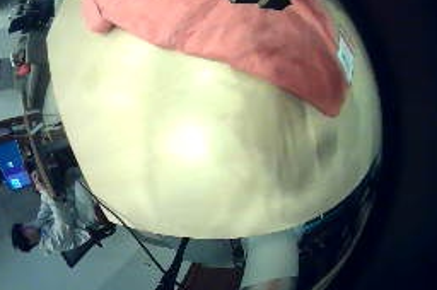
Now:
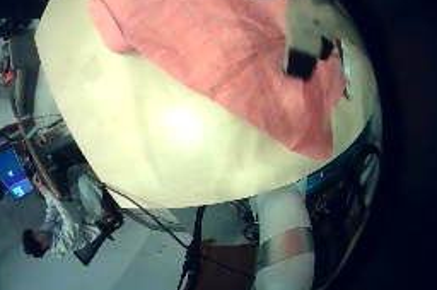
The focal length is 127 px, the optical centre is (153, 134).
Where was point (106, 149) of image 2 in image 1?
[98, 162]
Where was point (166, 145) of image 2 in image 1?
[157, 172]
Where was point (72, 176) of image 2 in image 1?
[70, 177]
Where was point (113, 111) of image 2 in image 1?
[107, 125]
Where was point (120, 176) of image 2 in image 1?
[109, 191]
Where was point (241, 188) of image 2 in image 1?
[235, 228]
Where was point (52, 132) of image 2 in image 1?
[58, 130]
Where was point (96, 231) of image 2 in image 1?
[86, 235]
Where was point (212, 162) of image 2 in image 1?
[206, 198]
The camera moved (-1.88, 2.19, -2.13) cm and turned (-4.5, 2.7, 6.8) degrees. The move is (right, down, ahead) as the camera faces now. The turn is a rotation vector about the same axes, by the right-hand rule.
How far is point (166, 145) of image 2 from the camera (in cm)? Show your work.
Match in image 1: (157, 172)
Lens distortion: small
Corrected for the turn = (157, 172) rotated by (4.5, -2.7, -6.8) degrees = (155, 161)
Parallax in y = 161 - 145 = 16 px
Pixels from centre = 161 - 134 = 27 px
Depth = (focal length · move down - pixels from centre · move ahead) / parallax = (127 · 2.19 - 27 · (-2.13)) / 16 = (278.13 - (-57.51)) / 16 = 335.64 / 16 = 21.0 cm
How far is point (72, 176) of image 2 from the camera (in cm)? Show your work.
Match in image 1: (70, 177)
Lens distortion: too large to triangulate
Depth ≈ 114.6 cm
